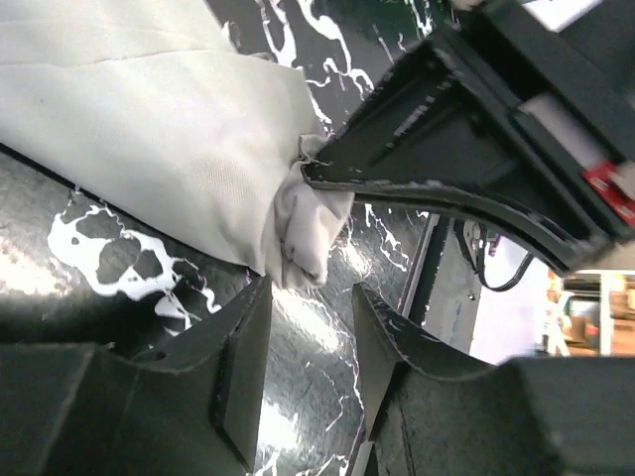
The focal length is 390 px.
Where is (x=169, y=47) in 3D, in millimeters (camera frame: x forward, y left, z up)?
(134, 52, 68)

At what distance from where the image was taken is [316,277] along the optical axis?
174 millimetres

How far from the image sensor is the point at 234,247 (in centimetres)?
15.7

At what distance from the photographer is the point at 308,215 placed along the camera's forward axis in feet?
0.550

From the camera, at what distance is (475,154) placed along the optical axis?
5.55 inches

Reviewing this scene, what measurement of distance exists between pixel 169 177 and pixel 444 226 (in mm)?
296

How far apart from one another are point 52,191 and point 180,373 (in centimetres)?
8.8

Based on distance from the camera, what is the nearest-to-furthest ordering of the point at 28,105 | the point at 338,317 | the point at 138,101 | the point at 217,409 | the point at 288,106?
the point at 217,409 → the point at 28,105 → the point at 138,101 → the point at 288,106 → the point at 338,317

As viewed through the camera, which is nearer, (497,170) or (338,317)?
(497,170)

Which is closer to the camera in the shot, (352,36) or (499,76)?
(499,76)

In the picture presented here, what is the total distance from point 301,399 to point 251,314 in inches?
4.27

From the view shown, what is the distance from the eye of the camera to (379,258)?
0.857ft

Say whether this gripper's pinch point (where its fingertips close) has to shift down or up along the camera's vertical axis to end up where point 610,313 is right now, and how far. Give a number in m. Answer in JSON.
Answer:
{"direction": "down", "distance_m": 0.568}

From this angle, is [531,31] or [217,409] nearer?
[217,409]

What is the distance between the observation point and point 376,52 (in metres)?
0.265

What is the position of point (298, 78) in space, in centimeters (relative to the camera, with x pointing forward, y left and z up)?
(18.6, 1.0, 7.8)

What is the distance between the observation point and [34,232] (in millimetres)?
105

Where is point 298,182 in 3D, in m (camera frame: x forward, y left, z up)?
(0.177, 0.010, 0.027)

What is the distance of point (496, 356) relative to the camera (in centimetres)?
49.7

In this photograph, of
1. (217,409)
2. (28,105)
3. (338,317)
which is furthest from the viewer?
(338,317)

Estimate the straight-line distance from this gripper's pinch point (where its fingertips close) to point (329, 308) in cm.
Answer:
6.8

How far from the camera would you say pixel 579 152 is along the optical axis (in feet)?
0.382

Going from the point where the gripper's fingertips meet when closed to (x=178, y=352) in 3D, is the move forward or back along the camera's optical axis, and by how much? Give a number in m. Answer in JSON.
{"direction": "back", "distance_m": 0.072}

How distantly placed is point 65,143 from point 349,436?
0.207 m

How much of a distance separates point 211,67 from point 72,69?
1.98 inches

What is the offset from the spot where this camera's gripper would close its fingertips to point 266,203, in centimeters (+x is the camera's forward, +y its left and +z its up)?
(1.3, 2.0, 3.5)

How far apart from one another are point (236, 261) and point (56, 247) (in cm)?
6.5
